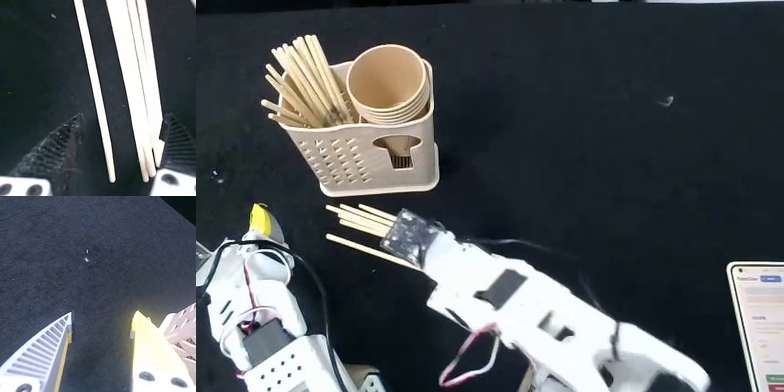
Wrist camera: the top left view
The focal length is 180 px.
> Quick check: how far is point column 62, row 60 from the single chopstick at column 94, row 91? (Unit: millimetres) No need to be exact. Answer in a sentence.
Between point column 62, row 60 and the single chopstick at column 94, row 91, the distance is 33 millimeters.
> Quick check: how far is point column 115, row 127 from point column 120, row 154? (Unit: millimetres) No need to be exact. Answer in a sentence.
Between point column 115, row 127 and point column 120, row 154, the distance is 20 millimeters.
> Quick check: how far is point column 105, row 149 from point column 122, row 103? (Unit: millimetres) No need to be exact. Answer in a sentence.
Between point column 105, row 149 and point column 122, row 103, the distance is 37 millimeters.
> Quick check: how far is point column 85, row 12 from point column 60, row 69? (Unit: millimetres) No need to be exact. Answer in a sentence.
Between point column 85, row 12 and point column 60, row 69, the distance is 46 millimeters.
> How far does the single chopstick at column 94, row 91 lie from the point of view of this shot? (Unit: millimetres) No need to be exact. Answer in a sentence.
Relative to the camera, the single chopstick at column 94, row 91 sits at a depth of 139 millimeters.
